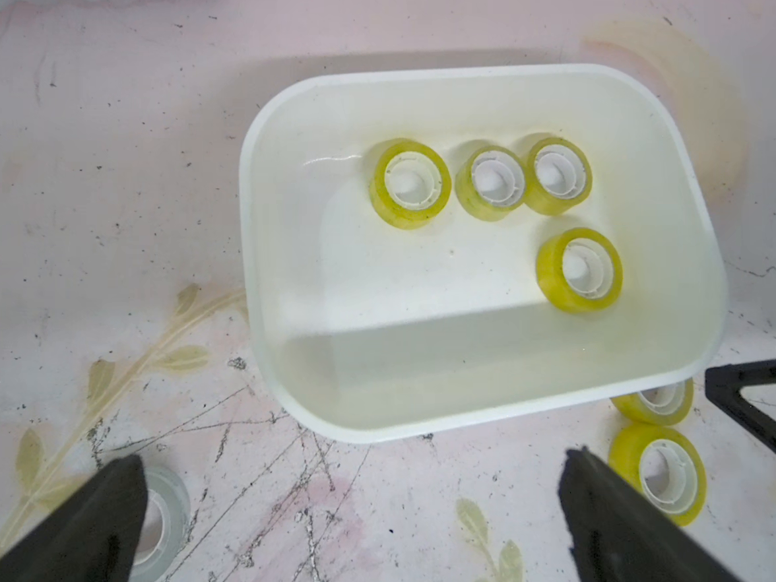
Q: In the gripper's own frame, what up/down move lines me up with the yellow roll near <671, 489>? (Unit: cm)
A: Down: 15.1 cm.
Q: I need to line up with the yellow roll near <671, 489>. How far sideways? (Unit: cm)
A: Right: 18.2 cm.
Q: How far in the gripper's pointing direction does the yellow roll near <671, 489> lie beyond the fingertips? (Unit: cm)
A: 10.2 cm.
